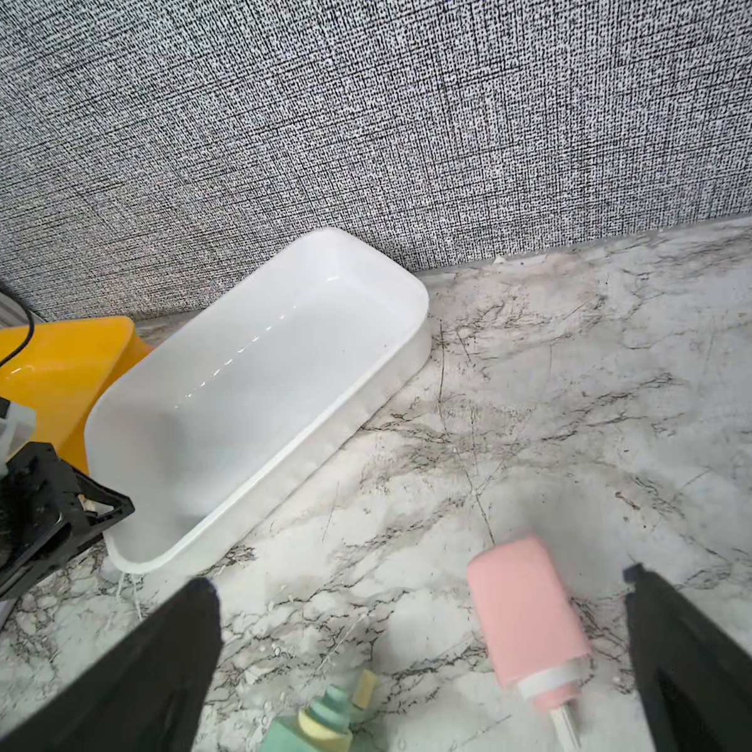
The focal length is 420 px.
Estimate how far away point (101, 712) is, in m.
0.064
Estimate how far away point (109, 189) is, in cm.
54.8
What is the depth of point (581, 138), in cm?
43.9
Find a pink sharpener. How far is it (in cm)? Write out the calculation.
Pixel: (538, 648)
Opposite edges: (493, 666), (581, 628)
Span in pixels = sqrt((581 - 493)^2 + (666 - 628)^2) = 96 px
Real span ≈ 5.1 cm
Depth = focal length * real span / span in pixels = 420 * 5.1 / 96 = 22.3 cm
